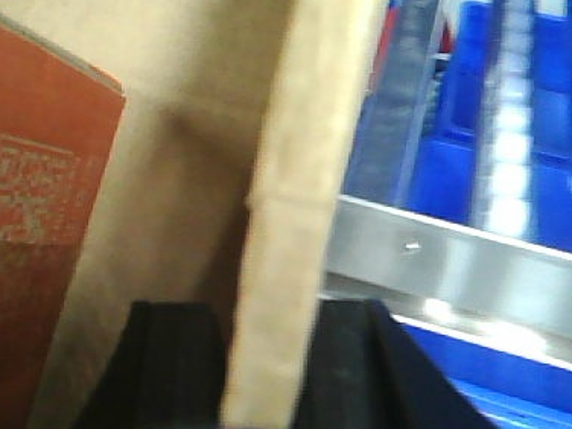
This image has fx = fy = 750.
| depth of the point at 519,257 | 46.2 cm |
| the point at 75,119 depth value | 20.5 cm |
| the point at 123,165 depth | 25.2 cm |
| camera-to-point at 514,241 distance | 46.7 cm |
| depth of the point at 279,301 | 8.0 cm |
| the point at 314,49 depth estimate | 7.7 cm |
